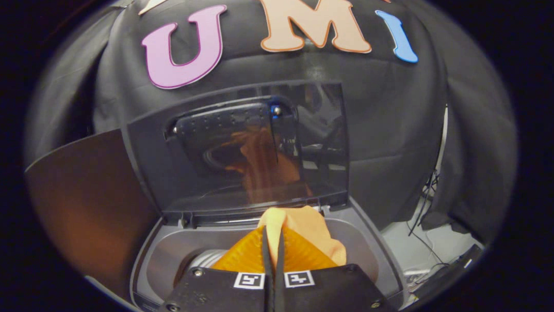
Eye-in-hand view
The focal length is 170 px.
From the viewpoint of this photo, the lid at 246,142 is 22 cm away.
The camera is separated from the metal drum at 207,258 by 22 cm.
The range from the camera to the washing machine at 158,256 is 17 cm.
